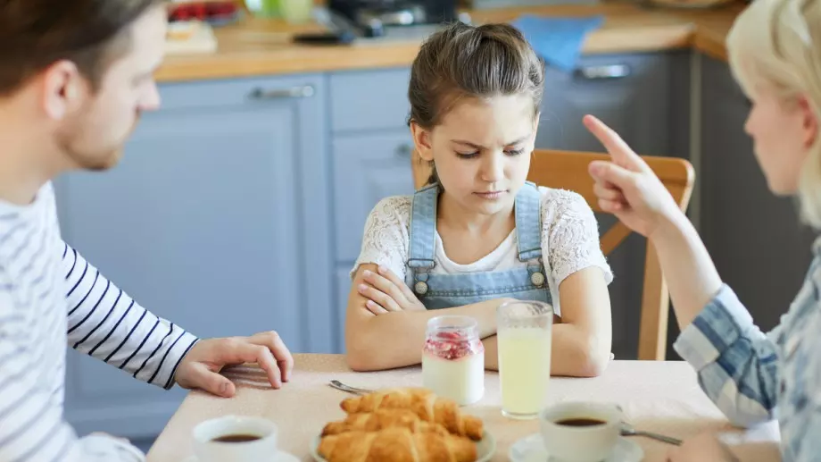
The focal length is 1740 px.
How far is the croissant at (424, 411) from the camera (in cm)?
189.5
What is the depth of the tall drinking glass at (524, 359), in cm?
205.5
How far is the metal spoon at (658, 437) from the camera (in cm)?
195.5
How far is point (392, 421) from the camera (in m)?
1.871
